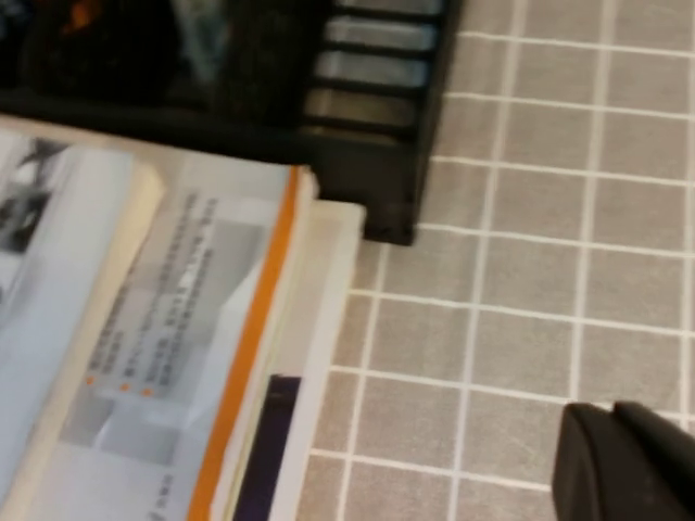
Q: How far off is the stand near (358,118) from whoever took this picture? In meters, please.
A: 0.361 meters
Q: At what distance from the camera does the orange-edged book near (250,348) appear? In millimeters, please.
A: 243 millimeters
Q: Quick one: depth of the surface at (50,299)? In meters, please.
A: 0.235 meters
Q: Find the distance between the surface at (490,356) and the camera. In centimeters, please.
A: 31.5 centimeters
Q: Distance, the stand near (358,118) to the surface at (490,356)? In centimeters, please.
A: 14.7 centimeters
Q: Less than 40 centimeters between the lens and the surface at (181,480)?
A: yes
